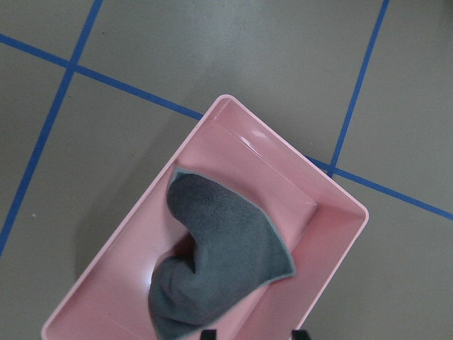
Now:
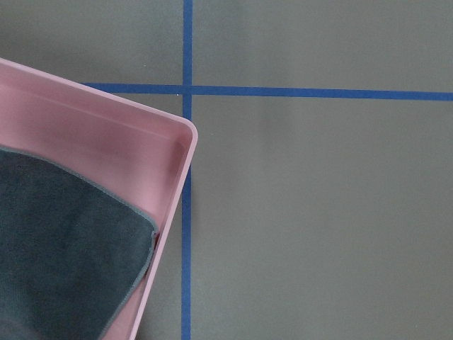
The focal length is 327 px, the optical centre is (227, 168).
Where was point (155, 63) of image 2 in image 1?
[318, 144]
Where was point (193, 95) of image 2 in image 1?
[334, 174]
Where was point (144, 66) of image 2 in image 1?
[311, 144]
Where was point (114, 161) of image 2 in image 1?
[273, 202]
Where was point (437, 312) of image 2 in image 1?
out of view
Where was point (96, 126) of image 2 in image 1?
[270, 175]
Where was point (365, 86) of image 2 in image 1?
[435, 203]
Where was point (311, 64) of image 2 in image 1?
[408, 177]
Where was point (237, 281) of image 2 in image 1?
[322, 309]
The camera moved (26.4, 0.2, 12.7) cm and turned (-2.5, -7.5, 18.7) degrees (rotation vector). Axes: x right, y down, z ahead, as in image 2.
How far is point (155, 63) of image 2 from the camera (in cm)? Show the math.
Match in image 1: (318, 144)
Lens distortion: small
Without the rotation = (318, 144) rotated by (2.5, 7.5, -18.7) degrees = (350, 92)
Disparity in x = 350 − 155 = 195 px
Pixels from centre = 350 − 227 = 123 px
Depth = (focal length × move right − pixels from centre × move ahead) / disparity = (327 × 26.4 − 123 × 12.7) / 195 = (8632.8 − 1562.1) / 195 = 7070.7 / 195 = 36.3 cm
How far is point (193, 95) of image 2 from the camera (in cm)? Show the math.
Match in image 1: (334, 174)
Lens distortion: small
Without the rotation = (334, 174) rotated by (2.5, 7.5, -18.7) degrees = (377, 116)
Disparity in x = 377 − 193 = 184 px
Pixels from centre = 377 − 227 = 150 px
Depth = (focal length × move right − pixels from centre × move ahead) / disparity = (327 × 26.4 − 150 × 12.7) / 184 = (8632.8 − 1905) / 184 = 6727.8 / 184 = 36.6 cm
